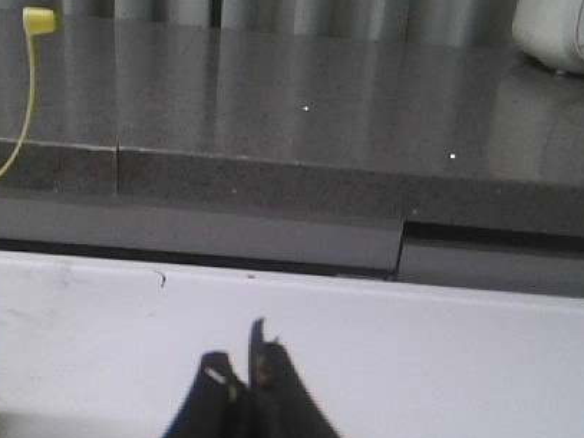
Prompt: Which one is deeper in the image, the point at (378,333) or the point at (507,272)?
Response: the point at (507,272)

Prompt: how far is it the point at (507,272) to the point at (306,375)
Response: approx. 8.5 inches

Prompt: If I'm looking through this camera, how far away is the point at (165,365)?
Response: approx. 17.6 inches

